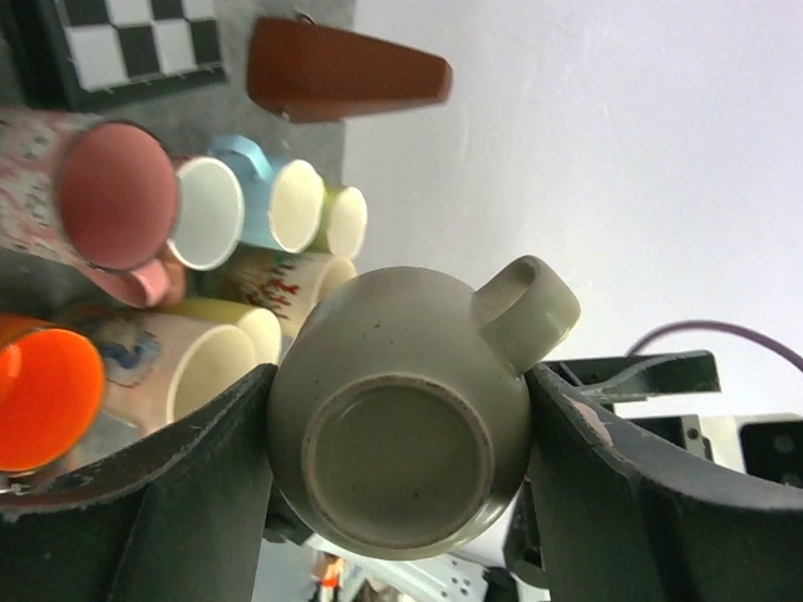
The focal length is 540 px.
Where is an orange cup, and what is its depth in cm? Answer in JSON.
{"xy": [1, 401], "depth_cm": 36.0}
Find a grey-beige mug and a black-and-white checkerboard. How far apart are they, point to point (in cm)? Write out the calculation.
Grey-beige mug: at (400, 408), depth ~ 10.8 cm
Black-and-white checkerboard: at (138, 40), depth ~ 38.6 cm
Offset in the image plane ~ 28.4 cm
Depth offset = 38.6 - 10.8 = 27.8 cm
Straight-line distance = sqrt(offset in the image plane**2 + depth offset**2) = sqrt(28.4**2 + 27.8**2) = 39.7 cm
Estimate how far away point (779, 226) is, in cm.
64.3
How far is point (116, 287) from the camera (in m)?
0.370
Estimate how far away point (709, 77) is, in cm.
63.8
